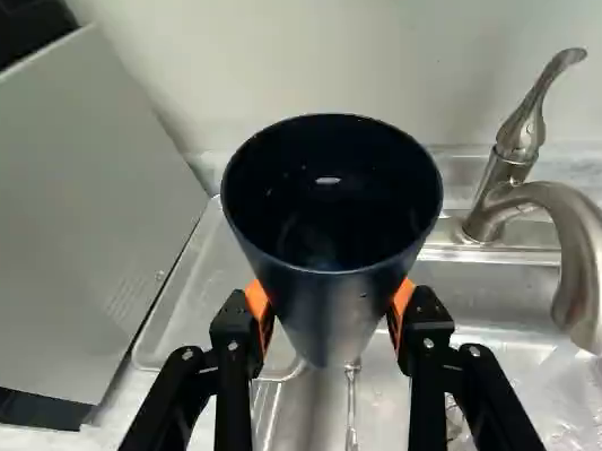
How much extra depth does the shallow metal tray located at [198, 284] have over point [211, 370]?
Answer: 33.3 centimetres
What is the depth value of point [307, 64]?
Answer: 37.5 centimetres
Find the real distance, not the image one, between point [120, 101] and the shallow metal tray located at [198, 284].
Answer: 27.4 centimetres
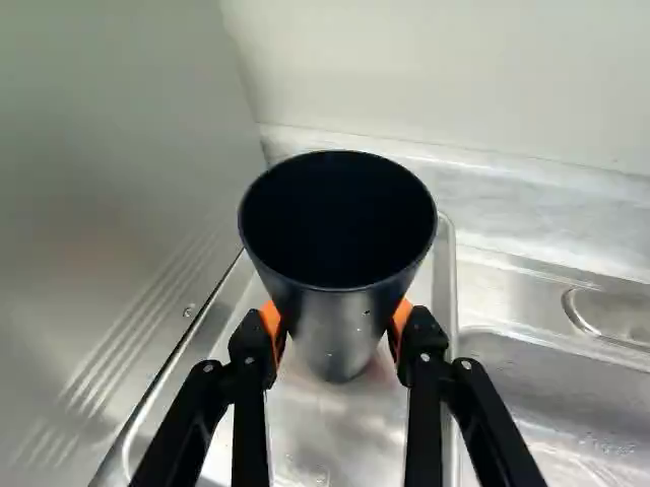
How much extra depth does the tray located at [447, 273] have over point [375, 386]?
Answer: 4.9 centimetres
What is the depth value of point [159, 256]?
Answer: 17.9 centimetres
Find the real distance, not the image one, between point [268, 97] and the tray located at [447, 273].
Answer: 29.0 centimetres
